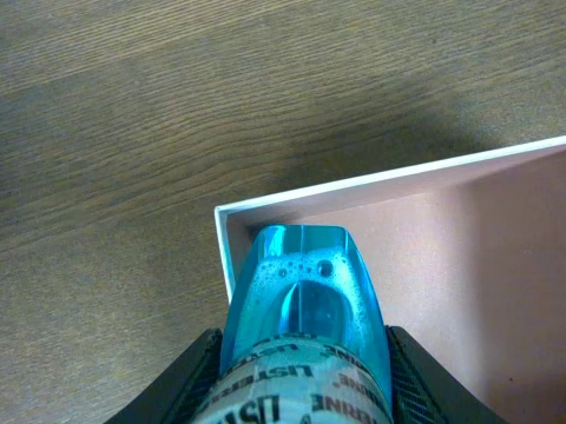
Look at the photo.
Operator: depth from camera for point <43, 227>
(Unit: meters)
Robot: 0.249 meters
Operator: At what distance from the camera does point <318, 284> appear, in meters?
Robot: 0.086 meters
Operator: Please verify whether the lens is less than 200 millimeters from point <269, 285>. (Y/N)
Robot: Y
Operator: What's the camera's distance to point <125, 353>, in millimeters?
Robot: 236 millimeters
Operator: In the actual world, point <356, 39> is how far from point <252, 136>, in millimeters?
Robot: 96 millimeters
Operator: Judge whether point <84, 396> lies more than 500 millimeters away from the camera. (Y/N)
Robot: N
